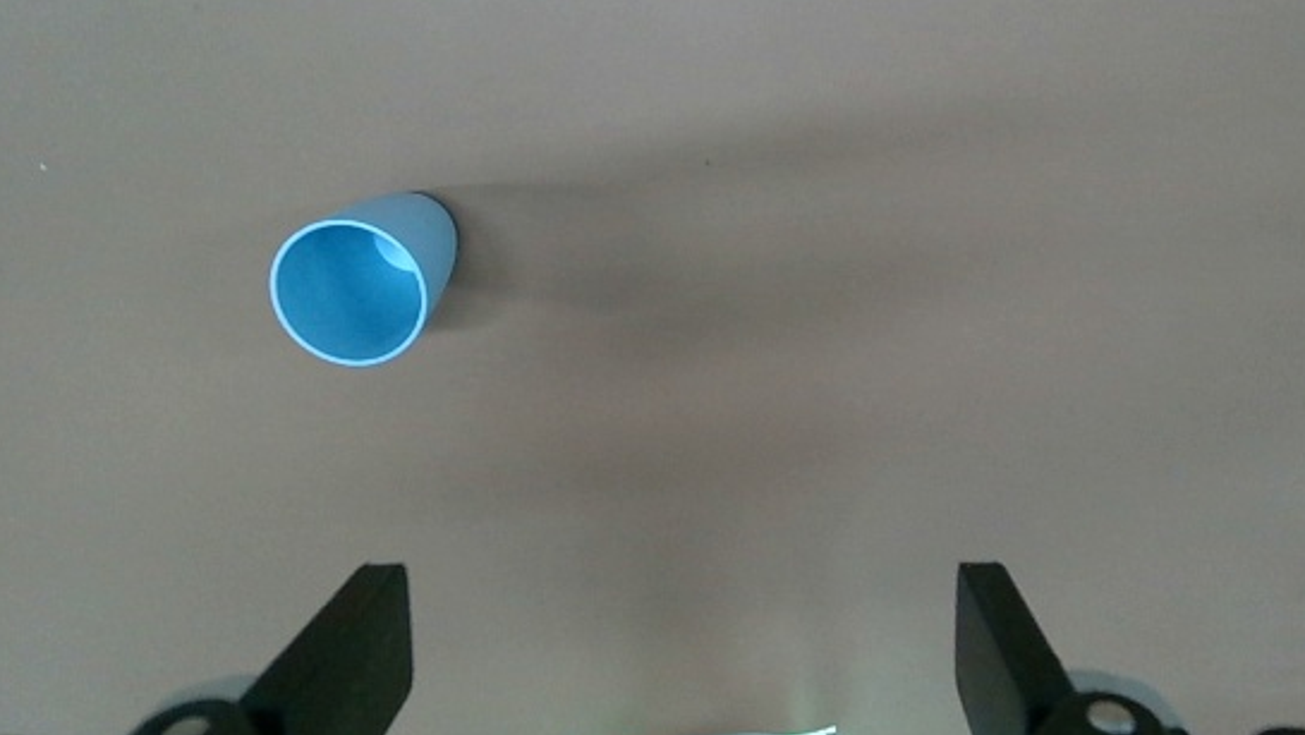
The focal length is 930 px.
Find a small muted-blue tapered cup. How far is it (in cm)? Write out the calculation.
Location: (357, 281)
Edge pixels: (283, 323), (456, 242)
Apparent span = sqrt((456 - 283)^2 + (323 - 242)^2) = 191 px
True span: about 10.3 cm
Distance from the camera = focal length * true span / apparent span = 930 * 10.3 / 191 = 50.2 cm
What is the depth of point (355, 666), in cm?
12.9
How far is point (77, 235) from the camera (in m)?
0.560
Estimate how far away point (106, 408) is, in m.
0.595
